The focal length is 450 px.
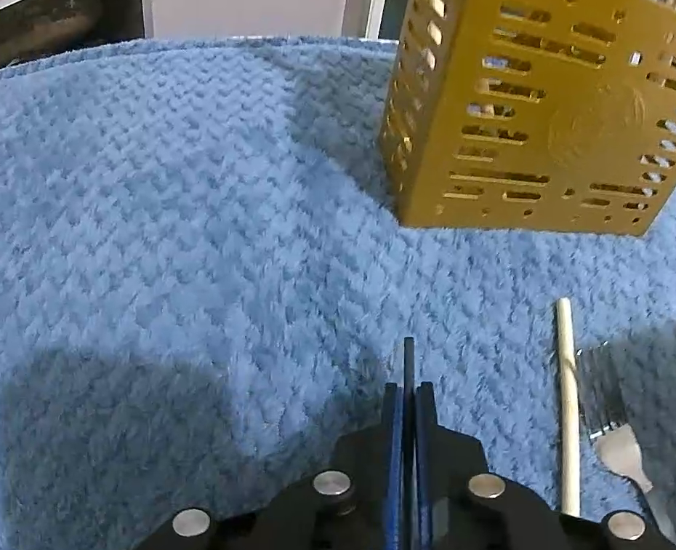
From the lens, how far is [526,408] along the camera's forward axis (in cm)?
14.9

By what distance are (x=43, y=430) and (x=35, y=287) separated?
0.066 meters

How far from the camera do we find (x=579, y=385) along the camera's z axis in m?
0.152

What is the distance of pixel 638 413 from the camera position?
5.80 inches

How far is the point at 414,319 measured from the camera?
170 mm

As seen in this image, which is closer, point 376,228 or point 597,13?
point 597,13

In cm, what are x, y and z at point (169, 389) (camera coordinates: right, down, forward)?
(-5.9, 3.9, 14.5)

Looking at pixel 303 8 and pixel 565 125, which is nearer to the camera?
pixel 565 125

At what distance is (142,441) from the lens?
0.132m

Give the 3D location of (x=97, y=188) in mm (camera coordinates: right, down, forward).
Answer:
(-124, -44, 203)

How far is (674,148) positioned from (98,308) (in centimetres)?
27.3

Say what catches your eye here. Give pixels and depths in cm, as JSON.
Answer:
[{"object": "thin dark flat handle", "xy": [408, 359], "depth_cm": 14.2}]

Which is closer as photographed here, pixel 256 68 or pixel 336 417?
pixel 336 417

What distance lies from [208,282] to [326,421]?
0.237 ft

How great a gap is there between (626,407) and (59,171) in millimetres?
300

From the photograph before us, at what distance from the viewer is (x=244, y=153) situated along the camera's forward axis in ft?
0.739

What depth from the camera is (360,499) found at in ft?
0.236

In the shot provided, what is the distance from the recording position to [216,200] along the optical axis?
203 millimetres
